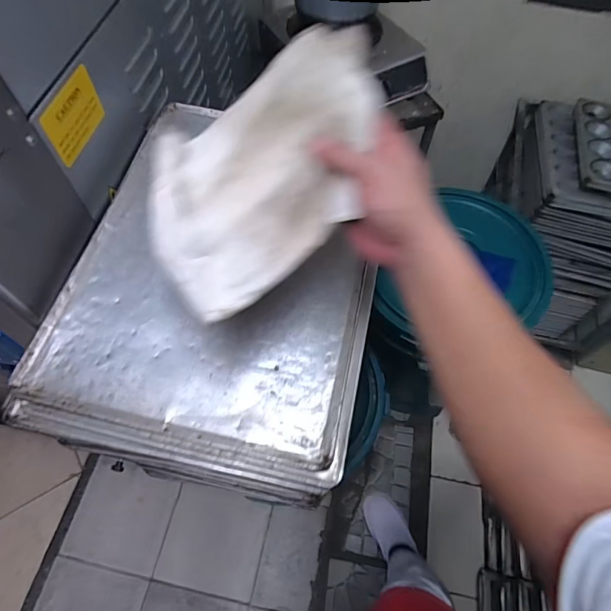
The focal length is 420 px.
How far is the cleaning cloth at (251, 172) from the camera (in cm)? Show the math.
Edges: (157, 256), (382, 89)
Real span ≈ 25.1 cm
Span in the image = √((382 − 157)² + (256 − 89)²) = 280 px
Depth = focal length × real span ÷ span in the image = 420 × 25.1 ÷ 280 = 37.6 cm
